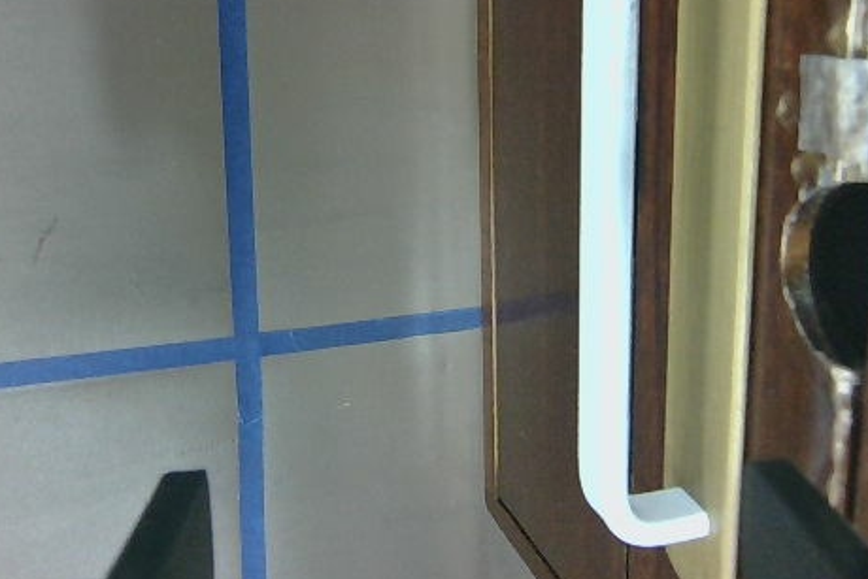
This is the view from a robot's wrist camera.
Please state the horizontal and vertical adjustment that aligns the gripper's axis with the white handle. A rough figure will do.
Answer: right 0.05 m, then down 0.04 m
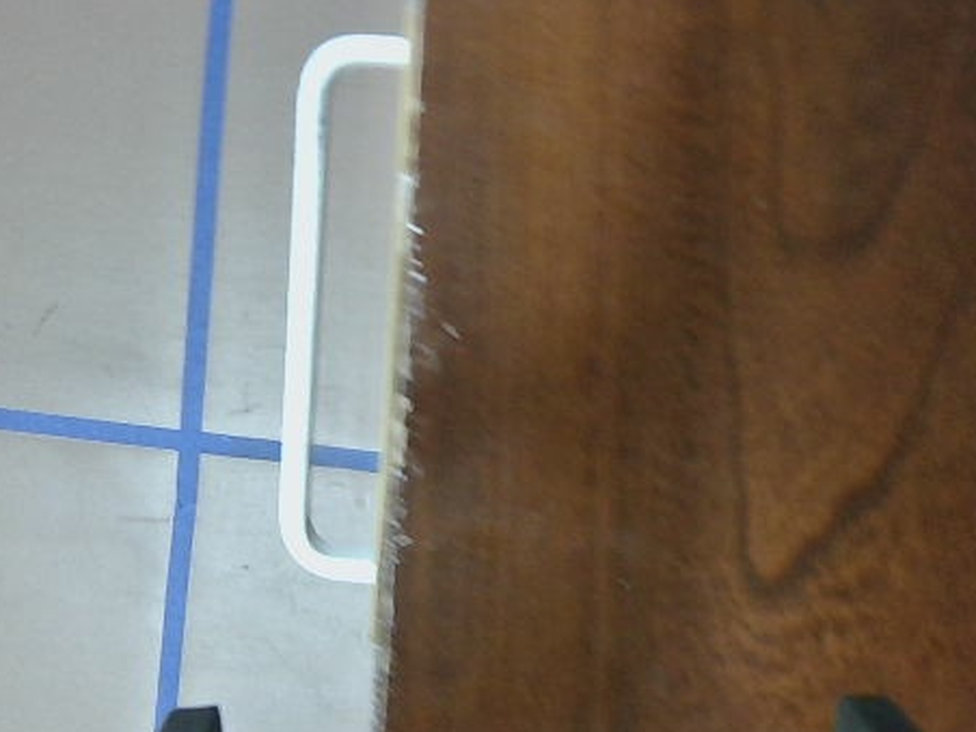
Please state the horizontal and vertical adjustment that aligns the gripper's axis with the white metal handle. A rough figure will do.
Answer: left 0.08 m, then up 0.03 m
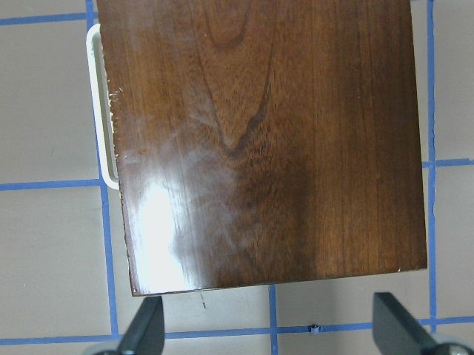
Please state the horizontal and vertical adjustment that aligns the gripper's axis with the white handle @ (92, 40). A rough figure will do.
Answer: left 0.16 m, then up 0.17 m
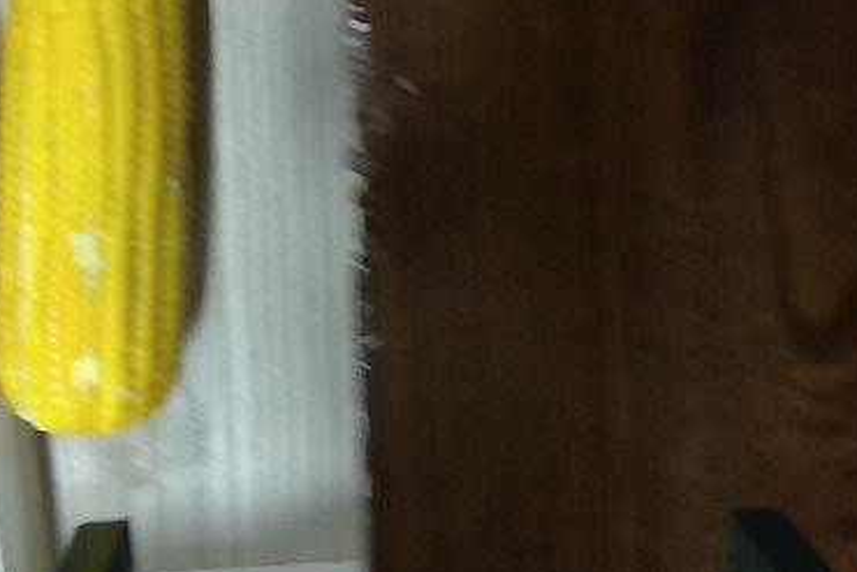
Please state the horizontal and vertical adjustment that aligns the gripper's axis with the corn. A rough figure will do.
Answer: left 0.07 m, then up 0.06 m
